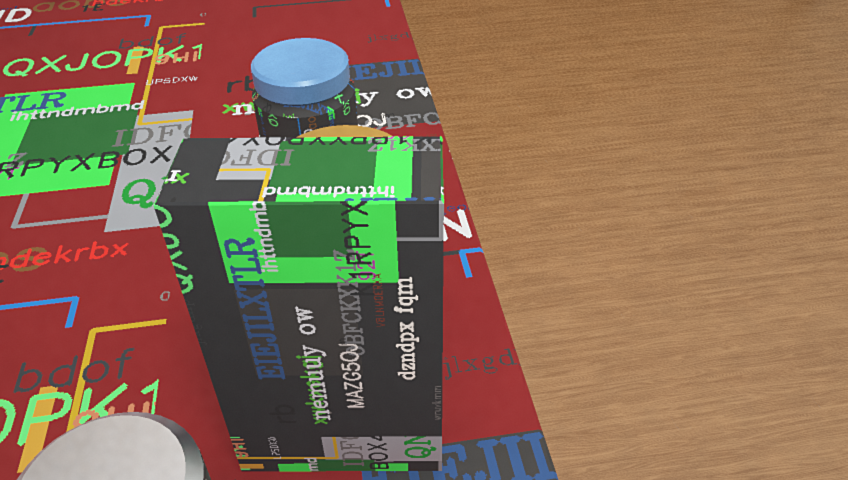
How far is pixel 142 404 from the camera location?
38.1 cm

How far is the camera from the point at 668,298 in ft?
5.34

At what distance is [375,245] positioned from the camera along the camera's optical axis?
0.25m

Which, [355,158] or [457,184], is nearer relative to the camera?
[355,158]

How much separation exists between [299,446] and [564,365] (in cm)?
121.5

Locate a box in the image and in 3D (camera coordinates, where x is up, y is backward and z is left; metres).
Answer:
(315,294), at (-0.020, -0.270, 0.040)

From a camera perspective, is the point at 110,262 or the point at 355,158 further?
the point at 110,262

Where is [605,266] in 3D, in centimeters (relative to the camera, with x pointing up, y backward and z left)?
(-6.1, -170.4, -41.9)

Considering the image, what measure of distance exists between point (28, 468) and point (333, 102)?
0.857 ft

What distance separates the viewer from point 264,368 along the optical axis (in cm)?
29.9

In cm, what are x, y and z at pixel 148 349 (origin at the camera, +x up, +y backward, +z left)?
(-6.1, -40.9, 15.3)

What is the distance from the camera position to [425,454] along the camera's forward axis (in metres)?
0.34

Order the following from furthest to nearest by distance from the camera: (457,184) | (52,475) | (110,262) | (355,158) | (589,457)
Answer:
(589,457) → (457,184) → (110,262) → (355,158) → (52,475)

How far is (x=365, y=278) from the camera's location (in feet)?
0.87

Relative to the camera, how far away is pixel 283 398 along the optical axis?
312mm

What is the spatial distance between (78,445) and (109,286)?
25.5 centimetres

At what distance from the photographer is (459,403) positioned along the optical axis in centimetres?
37.9

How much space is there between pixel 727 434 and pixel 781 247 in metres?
0.58
